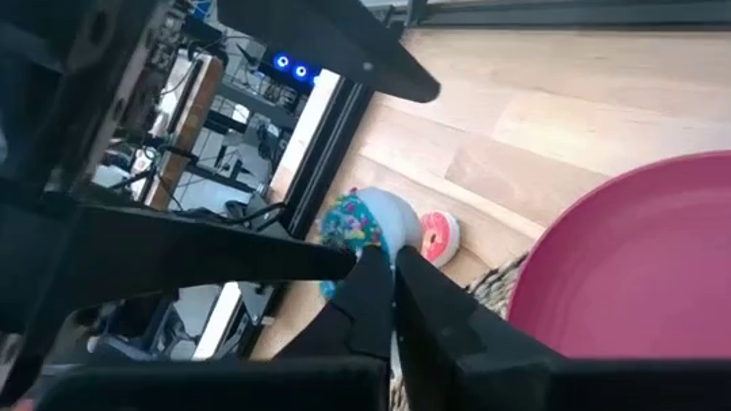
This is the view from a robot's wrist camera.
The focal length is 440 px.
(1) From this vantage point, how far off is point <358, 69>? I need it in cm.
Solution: Around 13.3 centimeters
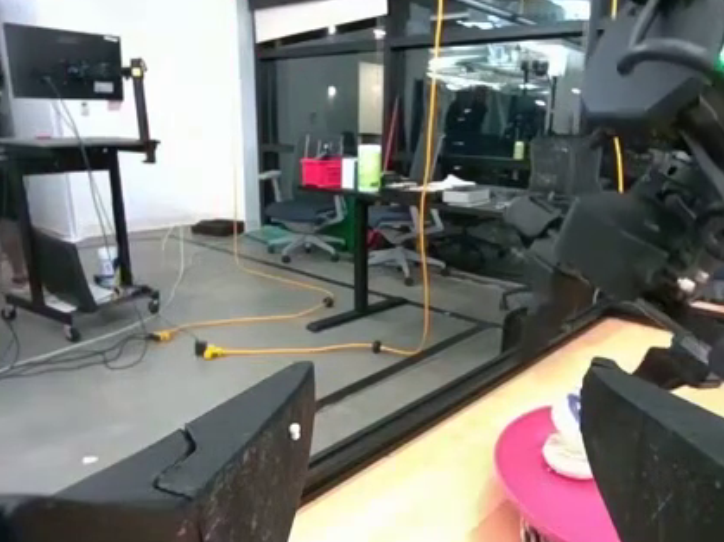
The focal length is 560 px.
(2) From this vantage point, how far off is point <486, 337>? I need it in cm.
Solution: Around 301.6 centimeters
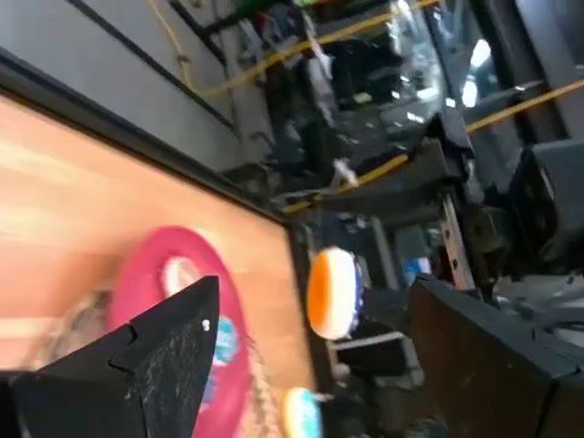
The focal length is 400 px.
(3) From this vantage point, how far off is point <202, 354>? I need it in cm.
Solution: Around 8.4 centimeters
